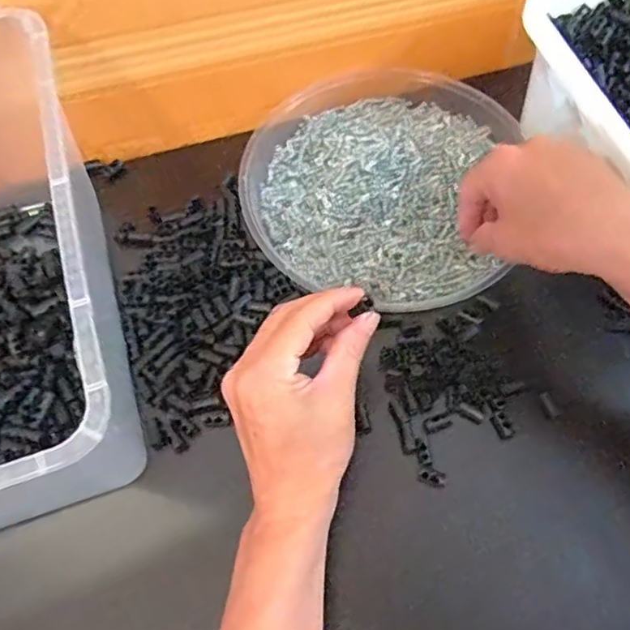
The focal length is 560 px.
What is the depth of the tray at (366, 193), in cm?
45.5
